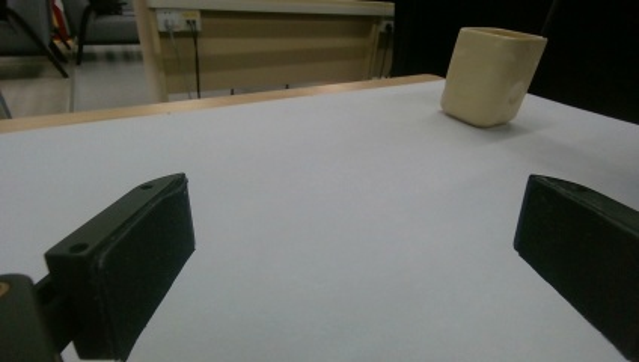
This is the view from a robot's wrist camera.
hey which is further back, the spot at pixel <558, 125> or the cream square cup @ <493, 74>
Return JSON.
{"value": "spot at pixel <558, 125>"}

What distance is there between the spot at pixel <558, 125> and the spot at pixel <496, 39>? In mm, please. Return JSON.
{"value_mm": 175}

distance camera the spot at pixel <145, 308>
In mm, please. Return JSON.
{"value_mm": 69}

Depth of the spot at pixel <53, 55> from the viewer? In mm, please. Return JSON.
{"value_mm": 2626}

